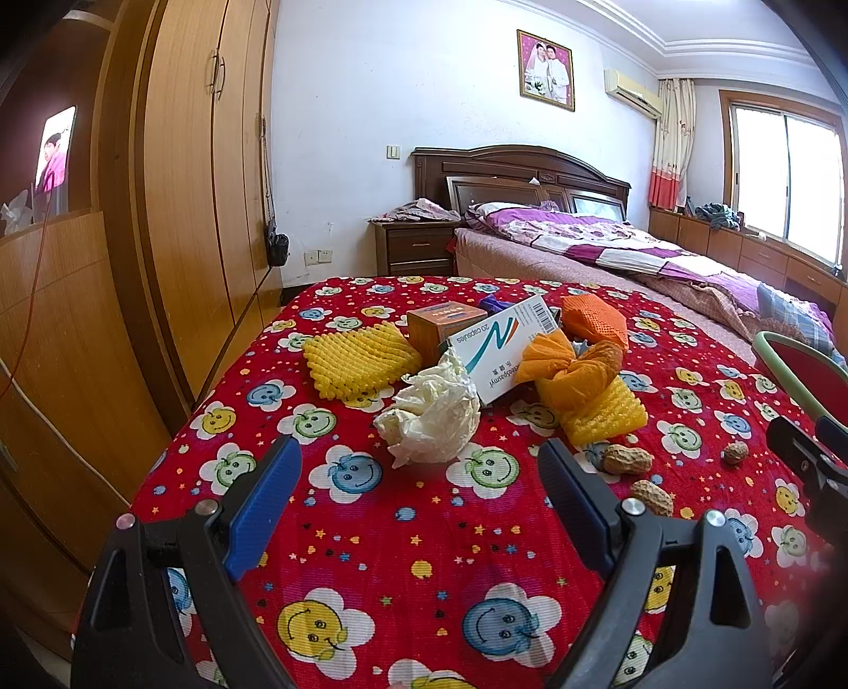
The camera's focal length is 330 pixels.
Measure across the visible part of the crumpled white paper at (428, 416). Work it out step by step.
Real span ≈ 4.5 cm
Edge pixels: (408, 386), (456, 456)
Apparent span = √((456 − 408)² + (456 − 386)²) = 85 px
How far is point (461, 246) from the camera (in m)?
1.721
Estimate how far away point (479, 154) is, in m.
1.902
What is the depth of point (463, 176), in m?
1.942
